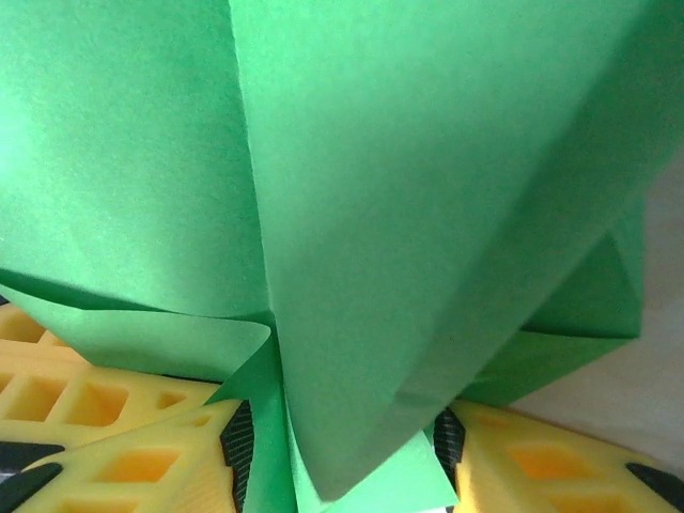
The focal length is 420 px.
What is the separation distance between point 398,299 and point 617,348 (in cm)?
3.6

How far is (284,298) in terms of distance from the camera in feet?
0.260

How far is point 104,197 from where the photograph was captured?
0.232 feet

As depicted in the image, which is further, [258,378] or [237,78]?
[258,378]

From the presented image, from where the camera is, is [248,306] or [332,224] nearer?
[332,224]

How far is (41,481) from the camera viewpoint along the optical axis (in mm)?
60

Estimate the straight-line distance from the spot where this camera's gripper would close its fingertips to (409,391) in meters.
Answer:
0.029

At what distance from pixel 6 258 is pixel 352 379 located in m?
0.069

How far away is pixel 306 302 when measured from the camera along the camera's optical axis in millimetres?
75

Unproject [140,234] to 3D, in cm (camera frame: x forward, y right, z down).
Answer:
(7.5, -3.6, -0.5)

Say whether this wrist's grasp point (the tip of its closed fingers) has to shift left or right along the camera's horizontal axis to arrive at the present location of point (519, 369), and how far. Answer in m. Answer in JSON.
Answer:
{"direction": "right", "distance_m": 0.031}

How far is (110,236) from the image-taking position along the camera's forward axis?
75 millimetres

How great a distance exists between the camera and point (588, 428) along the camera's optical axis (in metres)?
0.073

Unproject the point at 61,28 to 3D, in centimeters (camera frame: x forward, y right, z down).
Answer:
(5.6, -3.8, -3.1)

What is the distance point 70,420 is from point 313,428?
0.050 m

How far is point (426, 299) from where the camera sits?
0.060 m

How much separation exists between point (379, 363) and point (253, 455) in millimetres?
49

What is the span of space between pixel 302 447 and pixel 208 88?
77 mm

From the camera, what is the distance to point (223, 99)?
0.063 meters

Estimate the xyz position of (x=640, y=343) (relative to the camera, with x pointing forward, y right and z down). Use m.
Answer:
(0.063, 0.045, 0.012)

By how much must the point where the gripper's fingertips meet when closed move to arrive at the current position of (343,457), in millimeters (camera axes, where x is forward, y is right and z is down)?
(-7, 0, 5)

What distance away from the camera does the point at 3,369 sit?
3.51 inches

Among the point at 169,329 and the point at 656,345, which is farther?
the point at 169,329
